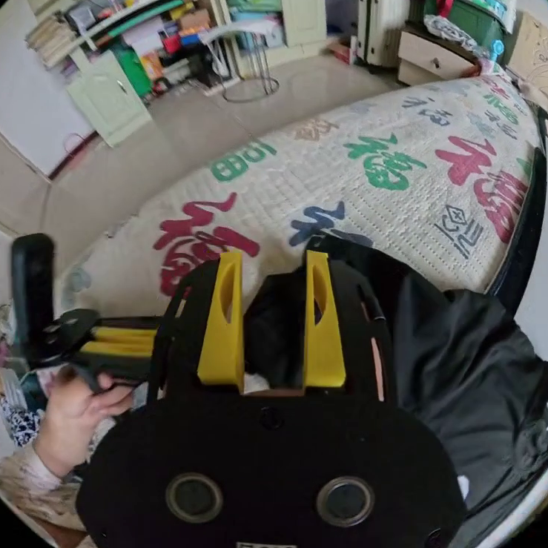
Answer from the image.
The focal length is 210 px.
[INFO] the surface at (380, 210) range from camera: 0.206 metres.
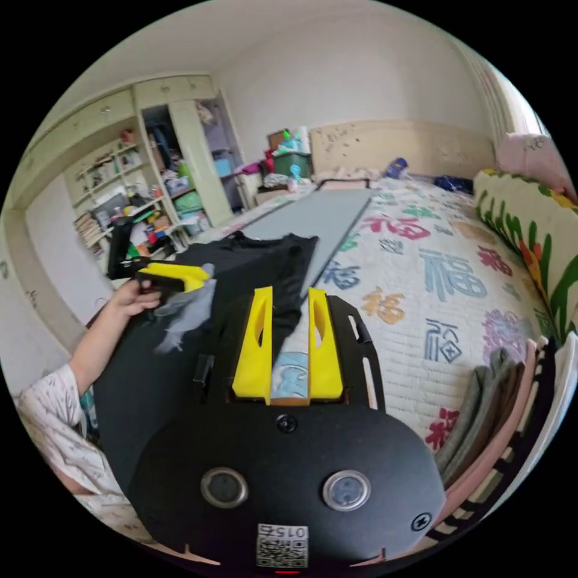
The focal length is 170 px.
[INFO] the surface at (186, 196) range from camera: 2.271 metres.
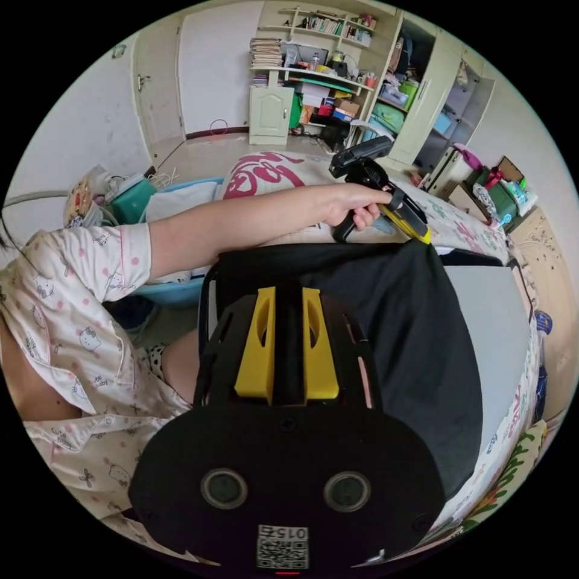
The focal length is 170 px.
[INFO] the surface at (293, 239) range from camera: 0.232 metres.
